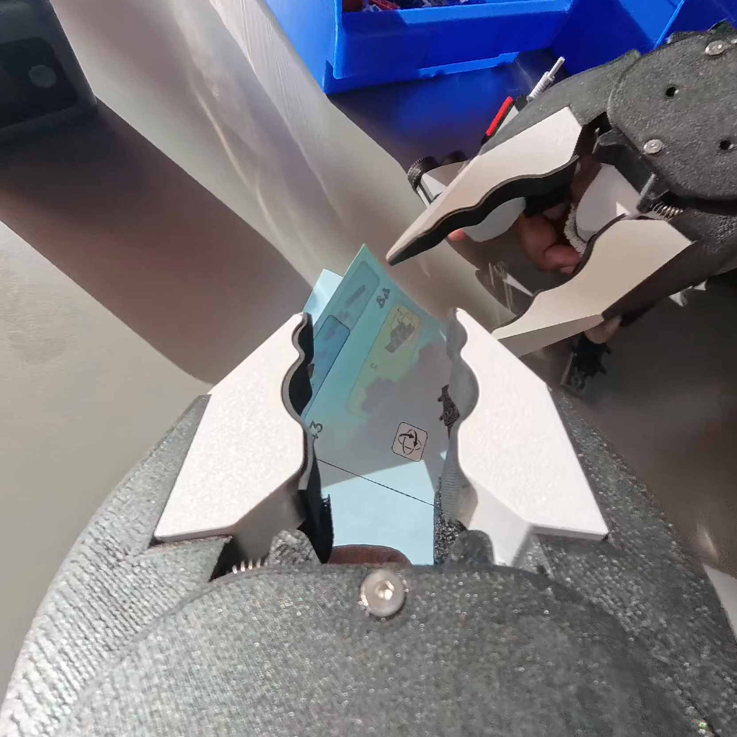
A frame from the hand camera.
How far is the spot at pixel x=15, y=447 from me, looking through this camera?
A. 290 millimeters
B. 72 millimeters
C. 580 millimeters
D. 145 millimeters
D

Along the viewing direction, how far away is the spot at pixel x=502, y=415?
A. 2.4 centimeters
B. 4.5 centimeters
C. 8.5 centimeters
C

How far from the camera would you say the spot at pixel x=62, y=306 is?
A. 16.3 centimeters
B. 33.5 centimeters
A

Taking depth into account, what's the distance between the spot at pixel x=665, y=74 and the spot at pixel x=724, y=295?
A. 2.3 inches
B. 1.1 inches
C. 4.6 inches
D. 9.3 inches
D

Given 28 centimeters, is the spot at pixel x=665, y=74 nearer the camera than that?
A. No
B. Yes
B

